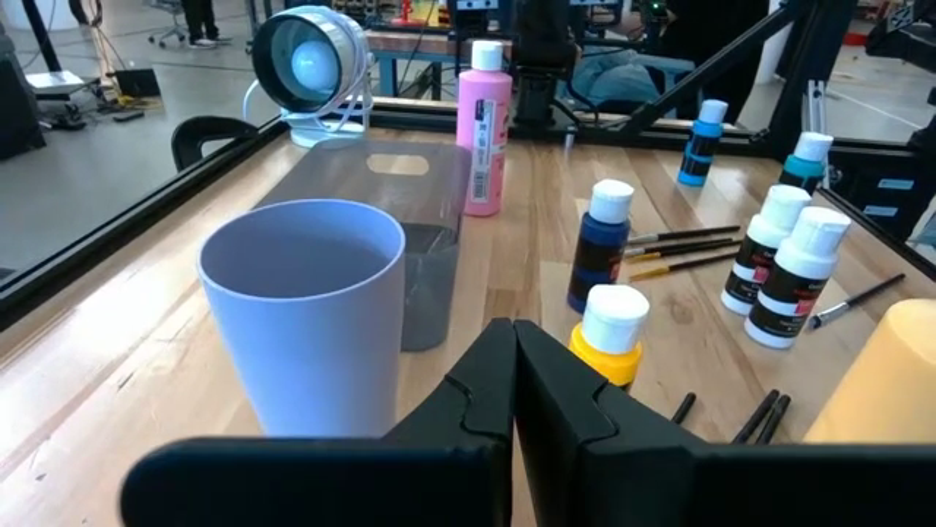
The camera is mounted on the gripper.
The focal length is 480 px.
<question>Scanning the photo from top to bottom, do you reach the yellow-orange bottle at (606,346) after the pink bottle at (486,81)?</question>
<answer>yes</answer>
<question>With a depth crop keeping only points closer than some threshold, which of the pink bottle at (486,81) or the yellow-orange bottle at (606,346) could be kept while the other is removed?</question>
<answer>the yellow-orange bottle</answer>
